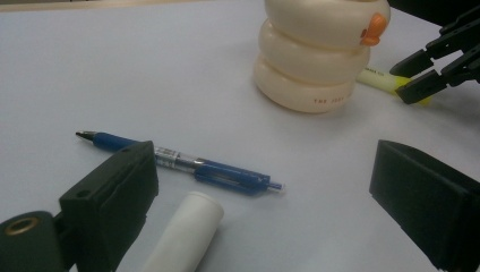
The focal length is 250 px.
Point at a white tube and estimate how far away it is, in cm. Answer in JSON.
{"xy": [185, 235], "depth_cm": 11.9}
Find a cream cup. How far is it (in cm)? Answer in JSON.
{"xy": [316, 53], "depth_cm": 19.1}
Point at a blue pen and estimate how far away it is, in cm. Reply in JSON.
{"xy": [181, 164], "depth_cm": 16.7}
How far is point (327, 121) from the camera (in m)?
0.232
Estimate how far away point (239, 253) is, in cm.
13.8
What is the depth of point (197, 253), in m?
0.120
